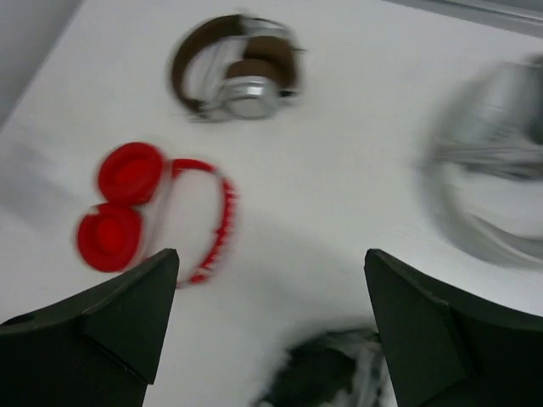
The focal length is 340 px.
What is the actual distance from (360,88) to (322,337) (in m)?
0.298

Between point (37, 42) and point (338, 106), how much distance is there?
60.6cm

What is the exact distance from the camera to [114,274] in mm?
439

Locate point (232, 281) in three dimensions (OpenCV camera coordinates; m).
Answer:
(-0.055, 0.089, 0.401)

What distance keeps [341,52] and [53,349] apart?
0.454 m

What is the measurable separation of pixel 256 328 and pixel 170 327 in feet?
0.359

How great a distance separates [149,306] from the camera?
4.44 inches

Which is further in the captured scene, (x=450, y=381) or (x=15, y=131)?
(x=15, y=131)

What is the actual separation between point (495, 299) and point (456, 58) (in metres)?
0.281

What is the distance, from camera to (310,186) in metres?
0.404

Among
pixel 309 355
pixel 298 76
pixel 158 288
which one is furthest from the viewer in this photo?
pixel 298 76

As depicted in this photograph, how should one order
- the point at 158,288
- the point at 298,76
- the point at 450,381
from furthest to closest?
the point at 298,76
the point at 158,288
the point at 450,381

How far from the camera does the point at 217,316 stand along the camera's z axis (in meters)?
0.395

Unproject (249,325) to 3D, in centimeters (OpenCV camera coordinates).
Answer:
(-3.3, 13.6, 38.5)

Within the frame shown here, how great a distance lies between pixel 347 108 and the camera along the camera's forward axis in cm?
41.6

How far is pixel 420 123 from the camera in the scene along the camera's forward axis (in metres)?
0.390

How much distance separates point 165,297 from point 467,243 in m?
0.330

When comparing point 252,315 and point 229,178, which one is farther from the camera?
point 229,178

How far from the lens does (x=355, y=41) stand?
1.421ft

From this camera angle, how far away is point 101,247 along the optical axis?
0.401 meters

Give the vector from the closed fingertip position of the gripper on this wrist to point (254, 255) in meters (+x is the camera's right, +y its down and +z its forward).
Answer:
(-0.024, 0.036, 0.252)

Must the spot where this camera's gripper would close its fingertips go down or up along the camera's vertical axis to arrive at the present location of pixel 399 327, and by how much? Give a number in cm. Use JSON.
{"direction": "down", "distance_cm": 1.8}

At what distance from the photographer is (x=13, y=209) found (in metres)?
0.506

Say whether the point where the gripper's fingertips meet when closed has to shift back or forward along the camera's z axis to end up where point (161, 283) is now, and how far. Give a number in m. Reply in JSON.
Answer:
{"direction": "back", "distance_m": 0.024}

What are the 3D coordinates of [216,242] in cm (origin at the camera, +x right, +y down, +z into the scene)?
(-7.4, 4.2, 40.4)

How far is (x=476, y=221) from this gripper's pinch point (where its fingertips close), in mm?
238

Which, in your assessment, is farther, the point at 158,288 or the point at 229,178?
the point at 229,178
